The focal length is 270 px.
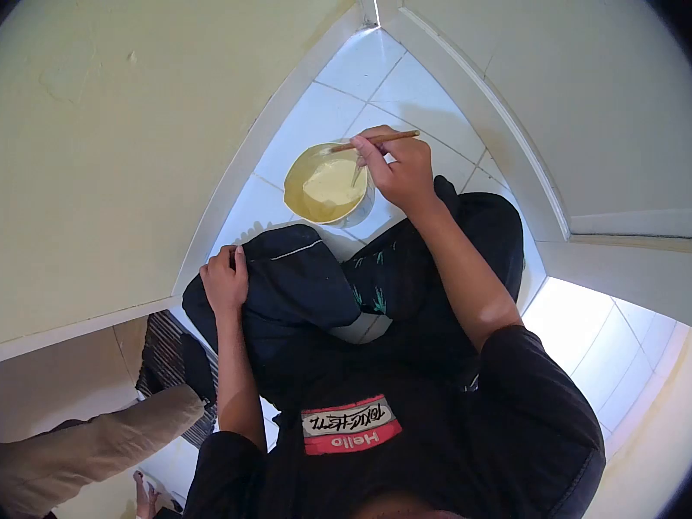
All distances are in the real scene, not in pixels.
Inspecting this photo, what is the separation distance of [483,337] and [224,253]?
18.95 inches

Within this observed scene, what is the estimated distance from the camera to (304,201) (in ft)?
1.847

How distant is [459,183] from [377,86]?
31.6 centimetres

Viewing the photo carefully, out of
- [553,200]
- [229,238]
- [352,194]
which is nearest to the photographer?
[553,200]

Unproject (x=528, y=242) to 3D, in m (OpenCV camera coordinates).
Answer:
(0.439, -0.043, 0.531)

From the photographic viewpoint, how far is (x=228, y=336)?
435 millimetres

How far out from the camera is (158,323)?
0.738 meters

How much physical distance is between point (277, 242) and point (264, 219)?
111 millimetres

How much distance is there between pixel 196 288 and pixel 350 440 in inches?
17.55

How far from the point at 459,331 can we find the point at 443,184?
0.843 ft

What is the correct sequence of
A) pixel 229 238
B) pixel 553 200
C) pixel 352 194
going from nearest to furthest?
pixel 553 200, pixel 352 194, pixel 229 238

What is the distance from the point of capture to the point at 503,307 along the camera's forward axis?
336mm

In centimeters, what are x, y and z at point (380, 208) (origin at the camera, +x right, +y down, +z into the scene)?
(7.8, -11.6, 59.4)

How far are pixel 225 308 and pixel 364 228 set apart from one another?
343mm

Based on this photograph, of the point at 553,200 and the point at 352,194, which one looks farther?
the point at 352,194

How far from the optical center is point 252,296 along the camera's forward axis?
0.482 meters

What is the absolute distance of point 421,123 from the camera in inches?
21.88

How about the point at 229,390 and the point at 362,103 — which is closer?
the point at 229,390

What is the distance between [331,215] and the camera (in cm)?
55.6

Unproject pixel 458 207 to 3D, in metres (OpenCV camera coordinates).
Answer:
(0.191, -0.089, 0.417)

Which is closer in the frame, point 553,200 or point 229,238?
point 553,200

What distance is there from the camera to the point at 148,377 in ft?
2.565

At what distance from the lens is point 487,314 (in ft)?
1.115
